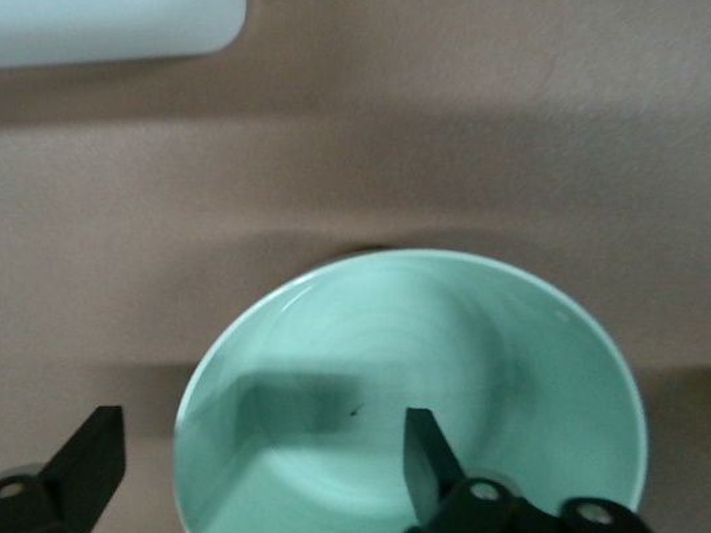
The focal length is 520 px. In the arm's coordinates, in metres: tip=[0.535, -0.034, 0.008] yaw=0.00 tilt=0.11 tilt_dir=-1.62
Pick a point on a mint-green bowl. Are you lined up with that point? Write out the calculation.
Mint-green bowl: at (289, 437)
Where the gripper would land: (265, 428)
Gap right in the picture ≈ 0.008 m
Gap up in the picture ≈ -0.006 m
Picture right, in the arm's axes = (cos(yaw), sin(yaw)) = (cos(0.00), sin(0.00)) = (1.000, 0.000)
Picture up, in the arm's axes = (-sin(yaw), cos(yaw)) = (0.000, 1.000)
Move = gap right × picture right + gap up × picture up = 0.008 × (1.000, 0.000) + (-0.006) × (0.000, 1.000) = (0.008, -0.006) m
Target = tip + move = (0.535, -0.034) + (0.008, -0.006) = (0.543, -0.040) m
Length of the move = √(0.008² + (-0.006)²) = 0.010 m
Lined up (within 0.02 m)? 0.010 < 0.02, so yes
